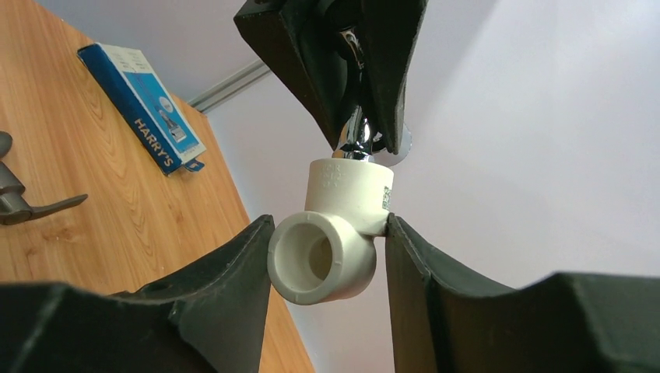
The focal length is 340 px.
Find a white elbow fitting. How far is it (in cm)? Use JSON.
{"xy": [321, 250], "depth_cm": 13.0}
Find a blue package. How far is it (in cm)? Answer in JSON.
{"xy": [117, 65], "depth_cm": 44.8}
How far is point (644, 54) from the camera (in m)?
0.635
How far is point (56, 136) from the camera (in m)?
0.333
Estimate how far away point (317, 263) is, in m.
0.130
